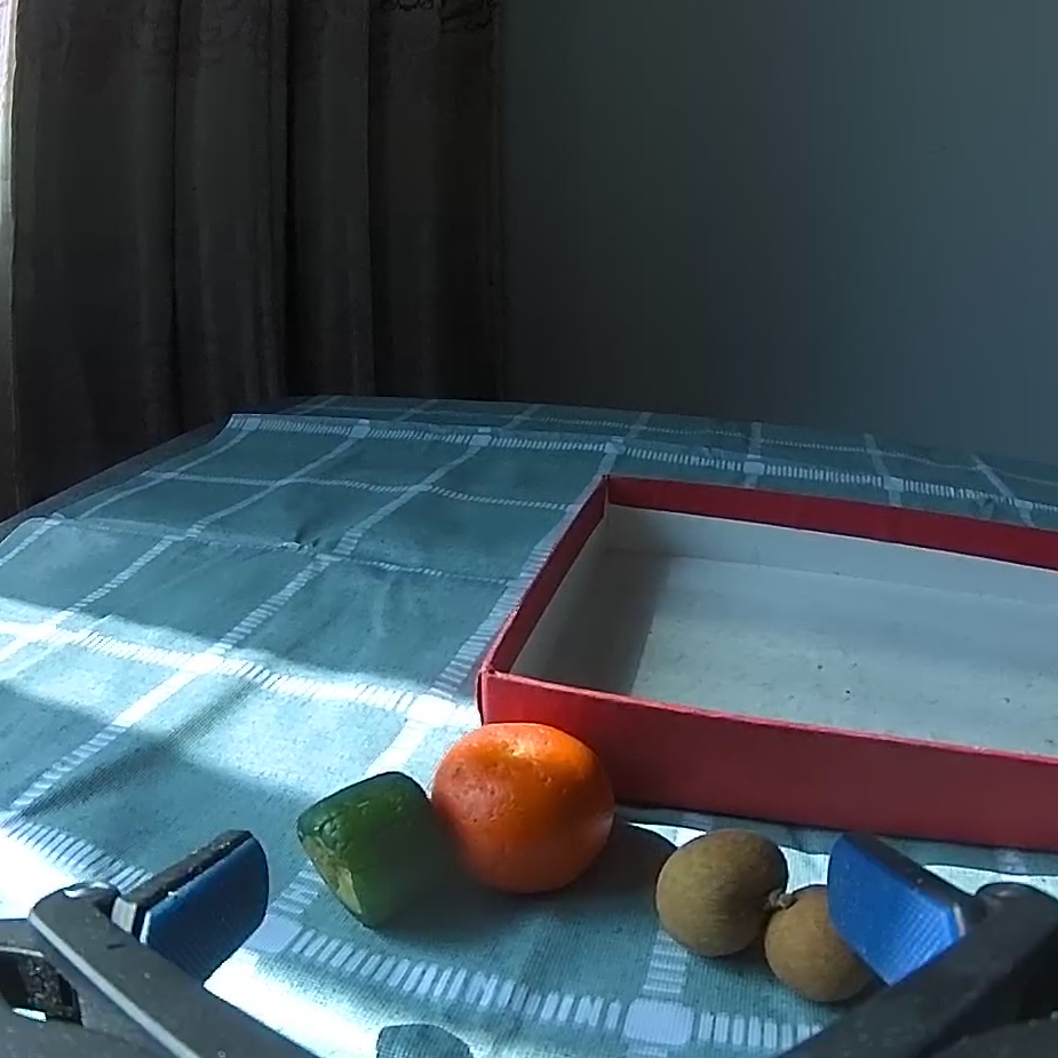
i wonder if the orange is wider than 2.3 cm yes
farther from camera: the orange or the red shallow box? Measured from the camera, the farther of the orange and the red shallow box is the red shallow box.
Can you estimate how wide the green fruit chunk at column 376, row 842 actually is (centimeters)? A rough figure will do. To fit around the green fruit chunk at column 376, row 842, the fingers should spread 3 cm.
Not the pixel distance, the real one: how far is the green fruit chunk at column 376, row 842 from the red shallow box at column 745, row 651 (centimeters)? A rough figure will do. As the crow flies, the green fruit chunk at column 376, row 842 to the red shallow box at column 745, row 651 is 17 cm.
